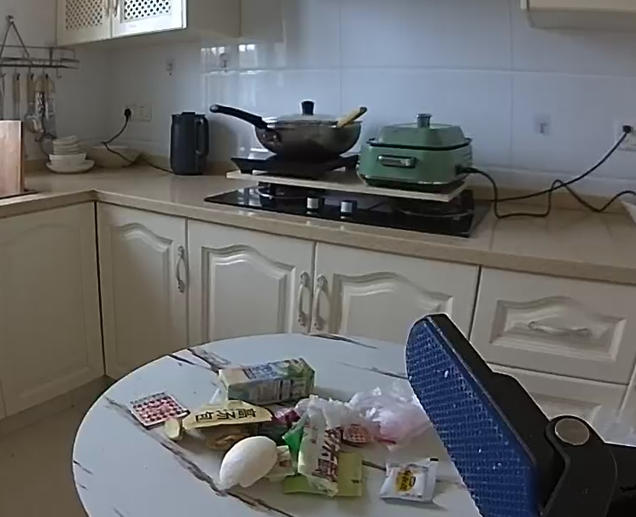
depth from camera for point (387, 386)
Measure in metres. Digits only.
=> 0.77
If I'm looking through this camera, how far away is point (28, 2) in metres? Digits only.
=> 1.81
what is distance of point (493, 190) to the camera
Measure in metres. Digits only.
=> 1.67
